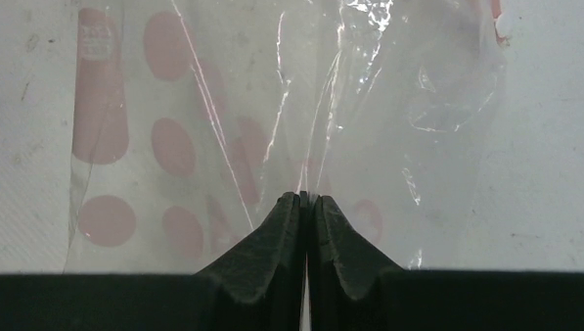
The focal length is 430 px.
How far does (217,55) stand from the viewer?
26.2 cm

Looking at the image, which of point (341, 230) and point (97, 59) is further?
point (97, 59)

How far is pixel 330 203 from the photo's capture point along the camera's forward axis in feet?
0.43

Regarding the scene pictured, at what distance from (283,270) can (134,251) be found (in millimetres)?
216

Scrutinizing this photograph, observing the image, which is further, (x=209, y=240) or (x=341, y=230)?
(x=209, y=240)

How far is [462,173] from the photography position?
0.28 meters

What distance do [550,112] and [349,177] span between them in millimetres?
146

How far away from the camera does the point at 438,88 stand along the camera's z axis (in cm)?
27.3

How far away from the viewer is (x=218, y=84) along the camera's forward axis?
0.26m

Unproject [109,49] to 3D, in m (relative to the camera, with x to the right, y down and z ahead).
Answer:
(-0.112, -0.071, 0.263)

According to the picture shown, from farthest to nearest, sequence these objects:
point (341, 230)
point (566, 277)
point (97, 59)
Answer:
point (97, 59)
point (341, 230)
point (566, 277)

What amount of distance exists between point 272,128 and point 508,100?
6.31 inches

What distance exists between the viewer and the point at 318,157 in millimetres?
273

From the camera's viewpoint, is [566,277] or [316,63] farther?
[316,63]

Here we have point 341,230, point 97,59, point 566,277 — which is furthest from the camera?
point 97,59

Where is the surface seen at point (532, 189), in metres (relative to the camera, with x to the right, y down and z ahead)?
(0.166, 0.017, 0.284)

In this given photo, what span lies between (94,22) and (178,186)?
0.370 feet

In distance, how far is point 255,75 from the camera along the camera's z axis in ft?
0.87

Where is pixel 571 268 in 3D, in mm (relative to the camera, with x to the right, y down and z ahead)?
(197, 73, 289)

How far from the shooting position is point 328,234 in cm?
10.5

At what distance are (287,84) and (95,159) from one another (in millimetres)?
128

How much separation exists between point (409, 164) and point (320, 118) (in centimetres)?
6.7

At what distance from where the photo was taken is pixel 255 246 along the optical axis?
0.314 feet
